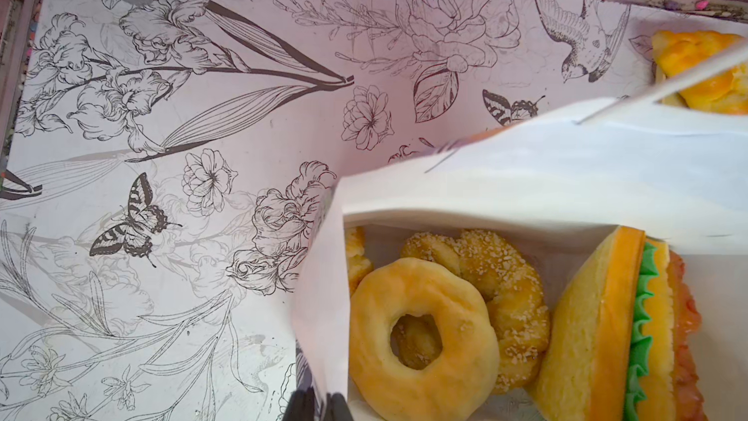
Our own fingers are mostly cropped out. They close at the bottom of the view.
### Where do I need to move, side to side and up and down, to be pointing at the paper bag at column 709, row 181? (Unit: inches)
Right by 6.8 inches, up by 1.4 inches

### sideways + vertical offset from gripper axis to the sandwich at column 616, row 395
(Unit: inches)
Right by 6.3 inches, down by 2.9 inches

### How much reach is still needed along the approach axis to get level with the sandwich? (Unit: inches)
2.4 inches

